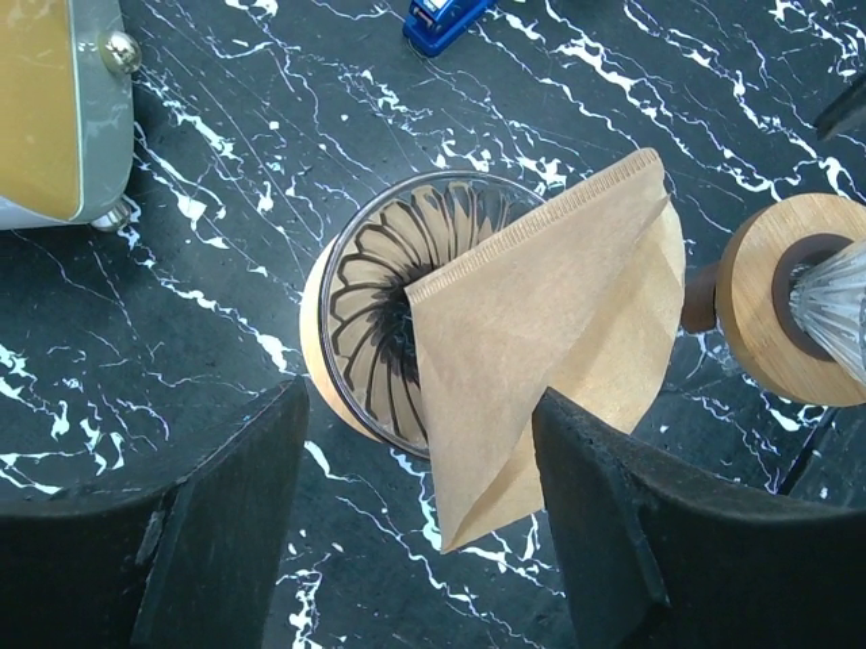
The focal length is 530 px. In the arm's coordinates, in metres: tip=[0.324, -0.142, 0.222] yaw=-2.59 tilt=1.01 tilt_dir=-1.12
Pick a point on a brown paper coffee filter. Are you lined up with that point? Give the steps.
Brown paper coffee filter: at (566, 303)
Where the gripper would land if it went straight down: (396, 396)
Offset right in the image ≈ 0.051 m
Offset up in the image ≈ 0.030 m
Image right, in the arm's axes = (cos(yaw), sin(yaw)) = (cos(-2.59), sin(-2.59)) = (-0.852, -0.524)
Image up, in the arm's axes = (-sin(yaw), cos(yaw)) = (0.524, -0.852)
Move = offset right * image right + offset up * image up = 0.051 * (-0.852, -0.524) + 0.030 * (0.524, -0.852) = (-0.028, -0.052) m
New position = tip + move = (0.324, -0.142) + (-0.028, -0.052) = (0.296, -0.194) m
Length of the move = sqrt((-0.028)^2 + (-0.052)^2) = 0.059 m
Lined up (within 0.02 m)? 0.059 >= 0.02, so no
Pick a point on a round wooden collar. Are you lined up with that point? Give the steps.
Round wooden collar: at (780, 237)
Where the gripper would land if it went straight down: (396, 396)
Offset right in the image ≈ 0.176 m
Offset up in the image ≈ 0.072 m
Image right, in the arm's axes = (cos(yaw), sin(yaw)) = (cos(-2.59), sin(-2.59)) = (-0.852, -0.524)
Image up, in the arm's axes = (-sin(yaw), cos(yaw)) = (0.524, -0.852)
Move = offset right * image right + offset up * image up = 0.176 * (-0.852, -0.524) + 0.072 * (0.524, -0.852) = (-0.112, -0.154) m
New position = tip + move = (0.324, -0.142) + (-0.112, -0.154) = (0.212, -0.296) m
Length of the move = sqrt((-0.112)^2 + (-0.154)^2) = 0.190 m
Lined up (within 0.02 m)? 0.190 >= 0.02, so no
